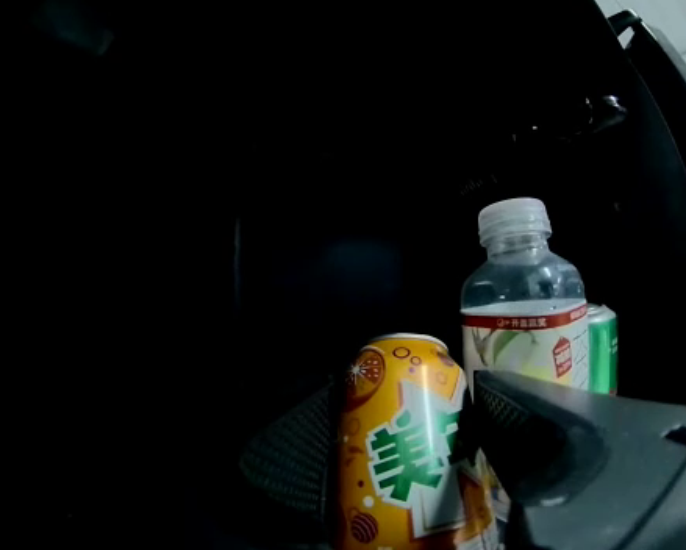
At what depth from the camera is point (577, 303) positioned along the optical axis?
0.084 m

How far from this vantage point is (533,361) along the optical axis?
0.085m

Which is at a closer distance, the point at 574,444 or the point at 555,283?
the point at 574,444

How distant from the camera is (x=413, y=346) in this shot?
0.095m

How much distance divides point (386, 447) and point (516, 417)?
4.6cm

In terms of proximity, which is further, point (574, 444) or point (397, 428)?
point (397, 428)

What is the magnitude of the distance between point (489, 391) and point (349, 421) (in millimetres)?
55

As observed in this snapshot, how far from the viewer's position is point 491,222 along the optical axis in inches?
4.60

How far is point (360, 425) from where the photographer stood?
8.3 cm

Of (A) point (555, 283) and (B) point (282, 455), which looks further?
(A) point (555, 283)

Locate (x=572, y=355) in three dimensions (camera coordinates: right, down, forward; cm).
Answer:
(10.6, 4.1, 7.7)

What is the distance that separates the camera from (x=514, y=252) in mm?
106

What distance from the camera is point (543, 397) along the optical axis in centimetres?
5.0

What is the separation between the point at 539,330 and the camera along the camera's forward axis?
0.276ft

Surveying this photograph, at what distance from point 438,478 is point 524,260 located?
109 mm

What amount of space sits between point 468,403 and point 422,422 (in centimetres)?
2.3

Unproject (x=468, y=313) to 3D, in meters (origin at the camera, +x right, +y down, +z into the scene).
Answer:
(0.069, 0.023, 0.121)
